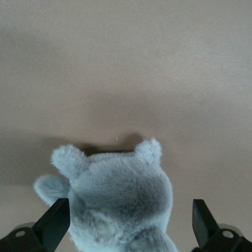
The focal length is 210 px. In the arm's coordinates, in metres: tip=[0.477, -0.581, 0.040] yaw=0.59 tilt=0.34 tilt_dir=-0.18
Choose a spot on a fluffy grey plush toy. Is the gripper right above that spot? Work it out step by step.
Fluffy grey plush toy: at (121, 194)
Going straight down, the gripper lands at: (131, 210)
Offset right in the picture: about -0.007 m
Offset up in the picture: about 0.023 m
Picture right, in the arm's axes = (cos(yaw), sin(yaw)) = (cos(0.59), sin(0.59)) = (0.831, 0.556)
Picture up, in the arm's axes = (-sin(yaw), cos(yaw)) = (-0.556, 0.831)
Move = offset right * picture right + offset up * picture up = -0.007 * (0.831, 0.556) + 0.023 * (-0.556, 0.831) = (-0.019, 0.015) m
Target = tip + move = (0.477, -0.581) + (-0.019, 0.015) = (0.458, -0.566) m
Distance to move = sqrt((-0.019)^2 + 0.015^2) = 0.024 m
Lined up (within 0.02 m)? 0.024 >= 0.02, so no
